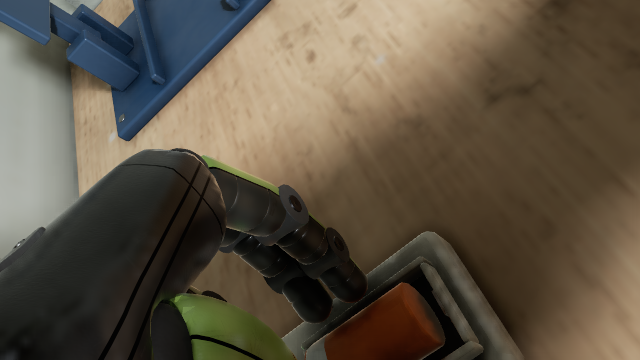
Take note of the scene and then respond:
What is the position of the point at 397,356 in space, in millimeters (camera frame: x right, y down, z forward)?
(27, 61, 182)

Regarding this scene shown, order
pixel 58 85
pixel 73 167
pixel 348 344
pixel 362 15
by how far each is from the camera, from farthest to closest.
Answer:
pixel 58 85 > pixel 73 167 > pixel 362 15 > pixel 348 344

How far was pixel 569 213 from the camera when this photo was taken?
20.8 centimetres

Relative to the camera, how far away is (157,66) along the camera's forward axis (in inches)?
16.64

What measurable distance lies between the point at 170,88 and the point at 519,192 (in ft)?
0.953

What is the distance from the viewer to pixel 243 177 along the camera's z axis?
159 mm

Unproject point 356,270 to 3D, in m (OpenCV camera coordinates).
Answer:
(0.013, 0.033, 0.195)

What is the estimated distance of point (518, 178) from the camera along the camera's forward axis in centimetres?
22.6

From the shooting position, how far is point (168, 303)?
10.5 cm

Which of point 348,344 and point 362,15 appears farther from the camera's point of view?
point 362,15

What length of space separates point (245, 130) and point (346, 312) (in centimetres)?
17.5

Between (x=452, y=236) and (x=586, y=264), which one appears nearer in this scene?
(x=586, y=264)

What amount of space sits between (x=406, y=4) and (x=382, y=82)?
2.05 inches

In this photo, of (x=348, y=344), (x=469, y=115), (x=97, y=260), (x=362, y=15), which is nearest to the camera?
(x=97, y=260)

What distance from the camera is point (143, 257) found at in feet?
0.323

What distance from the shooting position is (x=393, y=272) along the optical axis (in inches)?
8.62

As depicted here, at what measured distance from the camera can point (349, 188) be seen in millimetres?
280

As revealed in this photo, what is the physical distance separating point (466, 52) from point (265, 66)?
0.494ft

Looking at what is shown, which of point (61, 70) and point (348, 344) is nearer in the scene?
point (348, 344)

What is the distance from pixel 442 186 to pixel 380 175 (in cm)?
3.6

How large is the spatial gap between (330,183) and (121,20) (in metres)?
0.379

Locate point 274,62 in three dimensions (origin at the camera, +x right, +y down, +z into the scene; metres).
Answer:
(-0.031, -0.081, 0.364)

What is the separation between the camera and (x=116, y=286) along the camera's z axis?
8.9cm
